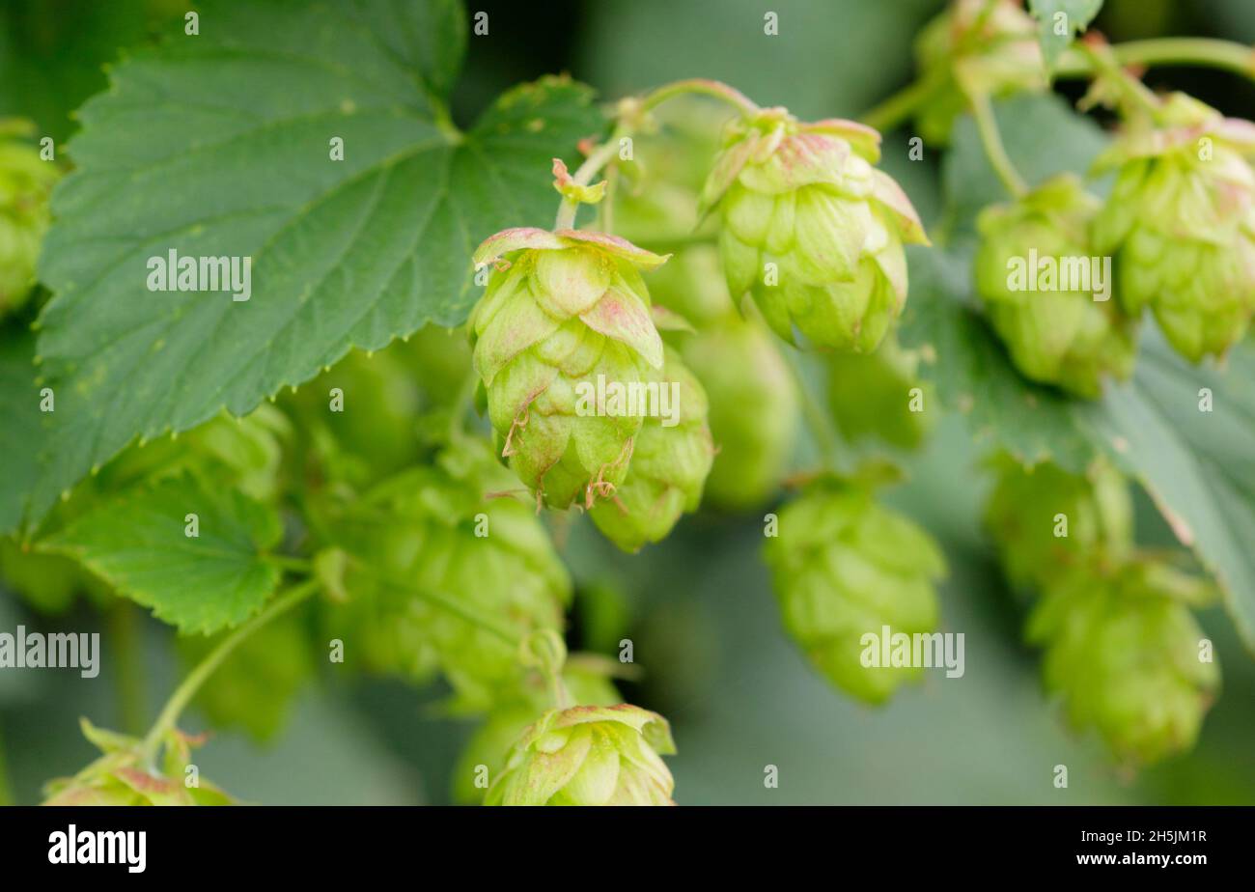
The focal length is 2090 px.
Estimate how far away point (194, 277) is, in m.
0.259
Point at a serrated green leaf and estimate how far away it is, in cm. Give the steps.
Position in the image: (177, 557)
Endpoints: (41, 543), (277, 570)
Size in pixels = √((277 − 41)² + (570 − 543)²) = 238 px
True size ≈ 3.0 cm
Depth = focal length × true size ÷ size in pixels = 2090 × 3.0 ÷ 238 = 26.3 cm
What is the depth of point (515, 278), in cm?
22.9
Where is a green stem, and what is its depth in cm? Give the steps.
Position in the image: (216, 661)
Endpoints: (142, 750), (306, 580)
Size in pixels = √((306 − 142)² + (750 − 580)²) = 236 px
True size ≈ 3.0 cm
Depth = focal length × true size ÷ size in pixels = 2090 × 3.0 ÷ 236 = 26.6 cm
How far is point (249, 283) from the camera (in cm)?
26.0
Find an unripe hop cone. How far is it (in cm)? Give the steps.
Position in the image: (560, 351)
Endpoints: (560, 231), (565, 507)
Size in pixels = √((565 − 560)² + (507 − 231)²) = 276 px
True size ≈ 3.0 cm
Depth = focal length × true size ÷ size in pixels = 2090 × 3.0 ÷ 276 = 22.7 cm
